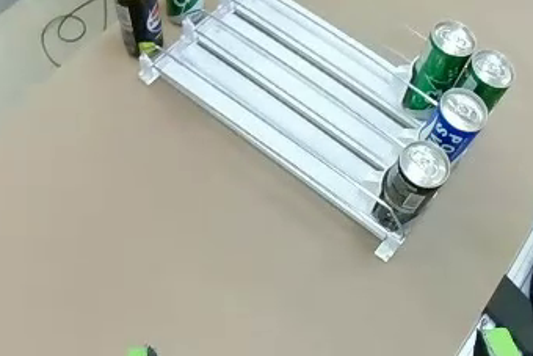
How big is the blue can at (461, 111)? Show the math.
True size ≈ 6.3 cm
Opposite edges: (437, 143), (475, 94)
Size in pixels = √((475 - 437)² + (143 - 94)²) = 62 px
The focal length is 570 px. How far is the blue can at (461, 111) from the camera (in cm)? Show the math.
Depth = focal length × true size / size in pixels = 570 × 6.3 / 62 = 57.9 cm
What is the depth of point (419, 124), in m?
0.693
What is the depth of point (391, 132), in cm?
68.5
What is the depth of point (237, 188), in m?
0.642
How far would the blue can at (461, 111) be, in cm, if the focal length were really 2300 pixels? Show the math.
Depth = focal length × true size / size in pixels = 2300 × 6.3 / 62 = 233.7 cm
